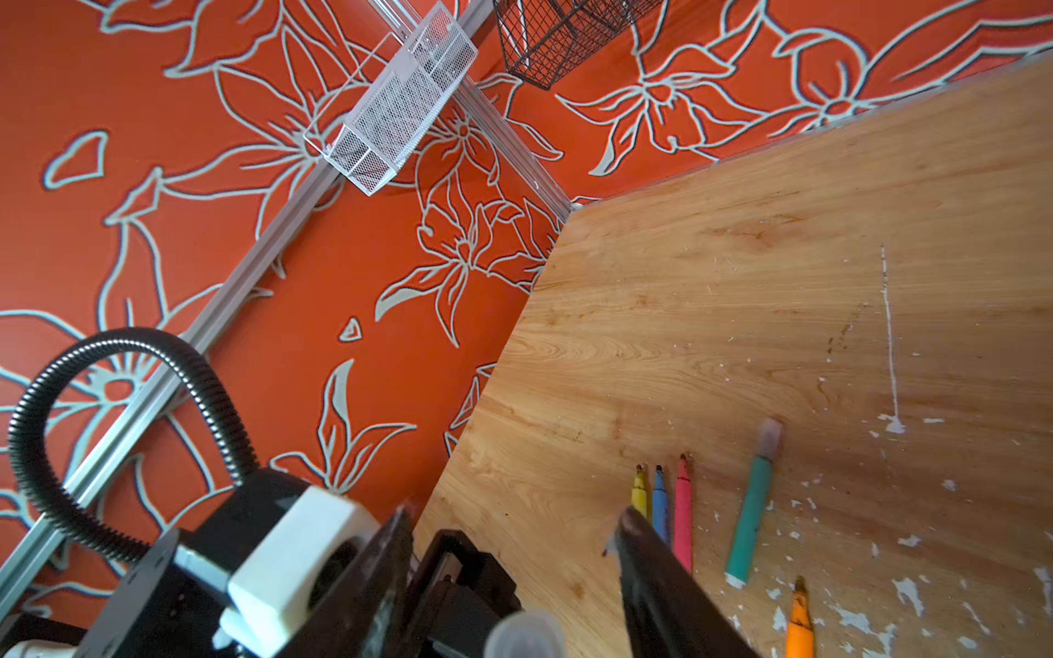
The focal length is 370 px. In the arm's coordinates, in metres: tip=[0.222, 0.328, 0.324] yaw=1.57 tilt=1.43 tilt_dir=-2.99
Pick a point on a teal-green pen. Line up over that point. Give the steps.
Teal-green pen: pixel (750, 518)
Where the gripper would land: below the image
Gap right in the image ≈ -0.011 m
Gap up in the image ≈ 0.098 m
Image right, in the arm's axes = (cos(yaw), sin(yaw)) = (cos(1.57), sin(1.57)) = (0.001, 1.000)
Image up, in the arm's axes = (-sin(yaw), cos(yaw)) = (-1.000, 0.001)
Move = gap right × image right + gap up × image up = -0.011 × (0.001, 1.000) + 0.098 × (-1.000, 0.001) = (-0.098, -0.011) m
Goal = tip + move = (0.222, 0.328) + (-0.098, -0.011) = (0.124, 0.317) m
Distance to move = √((-0.098)² + (-0.011)²) = 0.099 m
Lined up to begin with (within 0.02 m)? 0.099 ≥ 0.02, so no
